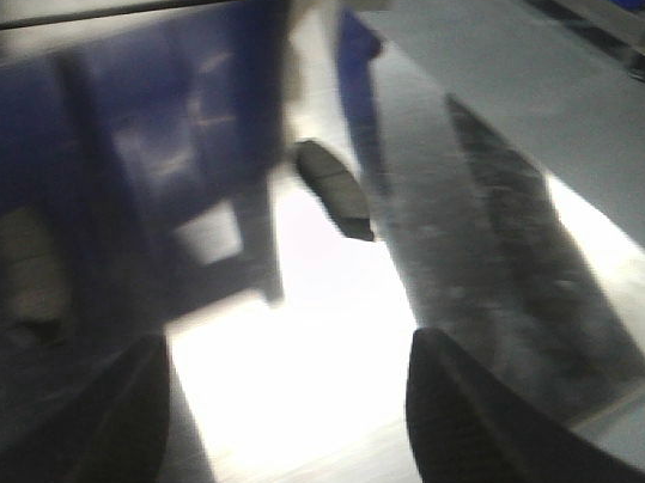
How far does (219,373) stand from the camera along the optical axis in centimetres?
33.0

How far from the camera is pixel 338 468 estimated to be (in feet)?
0.977

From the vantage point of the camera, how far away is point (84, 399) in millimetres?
88

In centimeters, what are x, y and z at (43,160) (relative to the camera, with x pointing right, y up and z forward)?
(-21.5, 6.2, 44.4)

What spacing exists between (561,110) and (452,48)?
46.1 cm

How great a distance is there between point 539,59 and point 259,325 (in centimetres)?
200.8

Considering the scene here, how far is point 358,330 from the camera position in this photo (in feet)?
1.176

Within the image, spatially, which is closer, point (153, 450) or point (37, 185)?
point (153, 450)

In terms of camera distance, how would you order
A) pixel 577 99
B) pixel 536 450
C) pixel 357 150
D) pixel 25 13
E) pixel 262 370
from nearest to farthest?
pixel 536 450 → pixel 262 370 → pixel 357 150 → pixel 25 13 → pixel 577 99

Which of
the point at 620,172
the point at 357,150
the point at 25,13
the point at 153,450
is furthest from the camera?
the point at 620,172

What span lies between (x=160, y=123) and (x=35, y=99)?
11.3 cm

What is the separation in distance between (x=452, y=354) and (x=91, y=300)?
298 mm

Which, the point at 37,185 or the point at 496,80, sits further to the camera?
the point at 496,80

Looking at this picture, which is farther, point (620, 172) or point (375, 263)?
point (620, 172)

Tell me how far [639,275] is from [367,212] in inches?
7.02

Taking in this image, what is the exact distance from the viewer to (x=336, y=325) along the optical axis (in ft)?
1.173

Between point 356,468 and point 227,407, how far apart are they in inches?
2.88

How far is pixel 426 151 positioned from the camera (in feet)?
1.591

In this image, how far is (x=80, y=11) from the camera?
2.011 ft

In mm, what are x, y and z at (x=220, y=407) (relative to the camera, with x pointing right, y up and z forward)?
(-54, -89, 316)

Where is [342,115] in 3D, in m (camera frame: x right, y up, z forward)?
(0.018, 0.112, 0.521)

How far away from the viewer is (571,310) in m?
0.375

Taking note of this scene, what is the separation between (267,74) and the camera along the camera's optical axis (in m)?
0.569
